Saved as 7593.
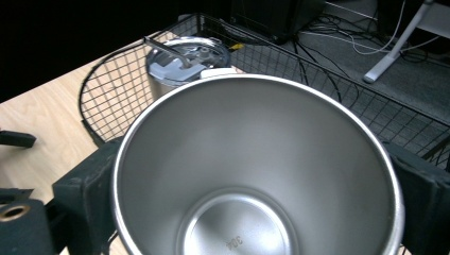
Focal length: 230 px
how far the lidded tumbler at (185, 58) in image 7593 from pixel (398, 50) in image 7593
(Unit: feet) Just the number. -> 5.9
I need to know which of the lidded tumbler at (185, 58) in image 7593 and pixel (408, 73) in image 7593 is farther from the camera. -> pixel (408, 73) in image 7593
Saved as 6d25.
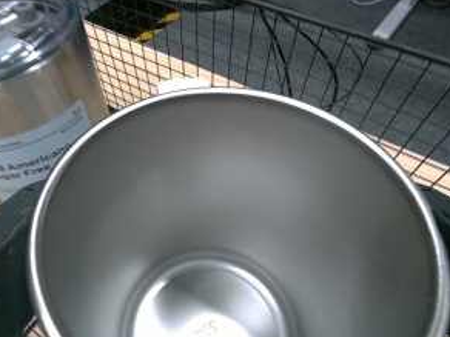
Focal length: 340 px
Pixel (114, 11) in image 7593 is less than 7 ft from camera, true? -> yep
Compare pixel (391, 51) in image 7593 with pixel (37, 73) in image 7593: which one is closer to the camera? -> pixel (37, 73) in image 7593
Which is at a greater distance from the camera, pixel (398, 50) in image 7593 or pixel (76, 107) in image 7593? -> pixel (398, 50) in image 7593
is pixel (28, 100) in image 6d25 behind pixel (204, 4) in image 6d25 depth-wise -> nope
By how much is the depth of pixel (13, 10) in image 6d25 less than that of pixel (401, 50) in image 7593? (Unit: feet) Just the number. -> 4.6
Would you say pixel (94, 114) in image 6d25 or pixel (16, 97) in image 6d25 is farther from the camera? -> pixel (94, 114) in image 6d25
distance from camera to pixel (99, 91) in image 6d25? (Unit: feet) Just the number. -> 0.6
